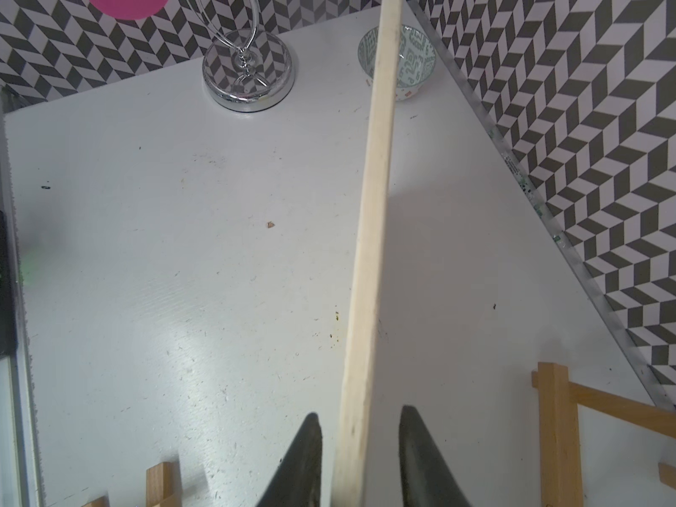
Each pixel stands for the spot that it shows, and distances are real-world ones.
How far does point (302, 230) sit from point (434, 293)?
204mm

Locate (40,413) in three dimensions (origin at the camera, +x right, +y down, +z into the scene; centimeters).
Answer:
(-34.5, 17.2, 32.0)

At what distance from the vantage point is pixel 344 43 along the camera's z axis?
53.7 cm

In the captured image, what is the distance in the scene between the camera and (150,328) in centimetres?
35.5

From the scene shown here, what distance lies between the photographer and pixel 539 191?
424 mm

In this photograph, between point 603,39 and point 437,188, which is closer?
point 603,39

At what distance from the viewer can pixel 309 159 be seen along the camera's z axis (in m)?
0.45

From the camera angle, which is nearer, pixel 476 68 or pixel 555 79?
pixel 555 79

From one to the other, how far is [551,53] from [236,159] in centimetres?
43.4

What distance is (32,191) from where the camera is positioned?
1.339ft

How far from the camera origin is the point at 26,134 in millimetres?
438

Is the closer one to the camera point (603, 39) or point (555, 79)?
point (603, 39)

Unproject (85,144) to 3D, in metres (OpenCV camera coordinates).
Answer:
(-0.391, -0.157, 0.438)

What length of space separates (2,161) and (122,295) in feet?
0.93

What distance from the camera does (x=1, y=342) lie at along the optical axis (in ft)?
1.09

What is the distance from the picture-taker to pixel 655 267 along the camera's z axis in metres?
0.32

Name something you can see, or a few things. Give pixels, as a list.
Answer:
- board (374, 197)

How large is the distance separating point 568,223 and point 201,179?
20.89 inches
